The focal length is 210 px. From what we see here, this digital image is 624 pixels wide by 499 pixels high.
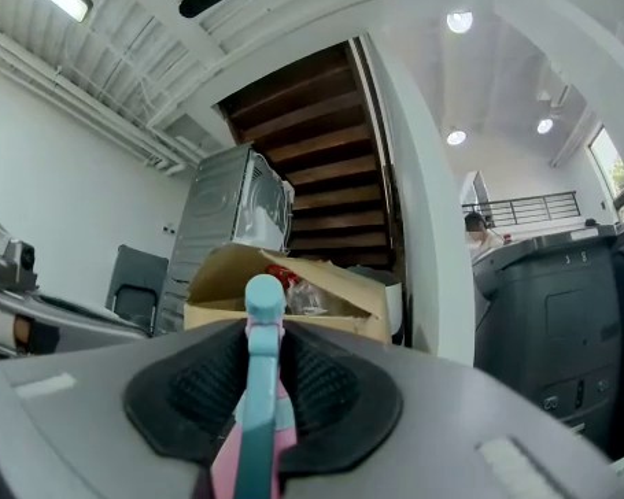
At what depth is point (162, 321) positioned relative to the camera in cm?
94.2

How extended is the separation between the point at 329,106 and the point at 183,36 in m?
1.261

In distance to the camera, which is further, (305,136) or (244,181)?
(305,136)

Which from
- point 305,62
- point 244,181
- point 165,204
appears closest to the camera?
point 244,181

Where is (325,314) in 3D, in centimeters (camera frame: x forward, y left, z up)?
(64.9, -4.5, -20.2)

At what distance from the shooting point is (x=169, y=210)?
2353 mm

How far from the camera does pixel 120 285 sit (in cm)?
162.2

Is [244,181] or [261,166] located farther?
[261,166]

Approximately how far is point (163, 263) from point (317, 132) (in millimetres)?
2299

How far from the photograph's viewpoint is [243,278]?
0.777 meters

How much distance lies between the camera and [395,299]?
1235 millimetres

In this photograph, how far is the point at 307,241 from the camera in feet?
8.045

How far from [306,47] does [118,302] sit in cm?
286.2

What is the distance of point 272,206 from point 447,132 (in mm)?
6111

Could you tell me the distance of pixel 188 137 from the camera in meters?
1.872

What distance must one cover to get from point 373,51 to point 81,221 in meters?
2.977

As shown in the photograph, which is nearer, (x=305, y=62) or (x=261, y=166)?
(x=261, y=166)

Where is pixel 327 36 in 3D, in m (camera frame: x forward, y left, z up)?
(0.925, -0.171, 1.316)

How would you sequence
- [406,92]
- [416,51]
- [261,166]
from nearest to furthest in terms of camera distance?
[406,92], [261,166], [416,51]

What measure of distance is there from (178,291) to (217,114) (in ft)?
5.161

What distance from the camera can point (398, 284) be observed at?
50.56 inches

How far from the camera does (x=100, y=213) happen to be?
151.0 centimetres

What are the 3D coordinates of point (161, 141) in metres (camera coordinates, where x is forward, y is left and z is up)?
(1.808, 1.741, 1.253)
